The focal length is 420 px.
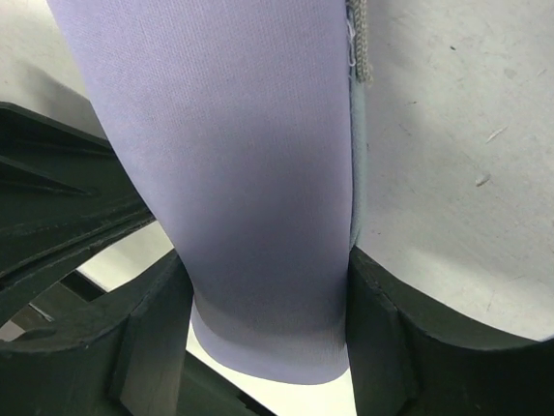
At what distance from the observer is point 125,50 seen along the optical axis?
8.8 cm

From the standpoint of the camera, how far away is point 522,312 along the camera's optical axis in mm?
154

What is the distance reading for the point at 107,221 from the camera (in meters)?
0.153

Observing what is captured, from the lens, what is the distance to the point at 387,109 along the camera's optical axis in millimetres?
129

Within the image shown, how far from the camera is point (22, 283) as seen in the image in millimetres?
148

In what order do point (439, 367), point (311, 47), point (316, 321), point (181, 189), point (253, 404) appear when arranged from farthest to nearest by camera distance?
point (253, 404) > point (316, 321) > point (181, 189) > point (311, 47) > point (439, 367)

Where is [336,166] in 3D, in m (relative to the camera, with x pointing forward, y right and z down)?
(0.106, 0.015, -0.010)

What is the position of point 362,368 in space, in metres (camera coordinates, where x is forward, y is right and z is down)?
(0.111, 0.022, 0.042)

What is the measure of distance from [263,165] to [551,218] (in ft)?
0.304

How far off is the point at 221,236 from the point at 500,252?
0.315 ft

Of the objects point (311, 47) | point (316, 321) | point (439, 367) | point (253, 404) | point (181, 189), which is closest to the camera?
point (439, 367)

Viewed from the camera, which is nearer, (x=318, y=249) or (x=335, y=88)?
(x=335, y=88)

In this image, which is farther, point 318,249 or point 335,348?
point 335,348

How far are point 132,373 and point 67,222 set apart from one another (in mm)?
82

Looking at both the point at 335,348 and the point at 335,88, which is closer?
the point at 335,88

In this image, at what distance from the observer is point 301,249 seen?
11.7 centimetres

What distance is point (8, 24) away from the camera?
17.1 cm

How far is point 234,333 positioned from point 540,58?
120 millimetres

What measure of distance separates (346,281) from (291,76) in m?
0.068

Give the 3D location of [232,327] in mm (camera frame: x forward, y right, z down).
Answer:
(141, -15, 40)

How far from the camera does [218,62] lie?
86mm

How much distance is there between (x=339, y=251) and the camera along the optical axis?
12.3cm

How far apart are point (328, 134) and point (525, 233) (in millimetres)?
81
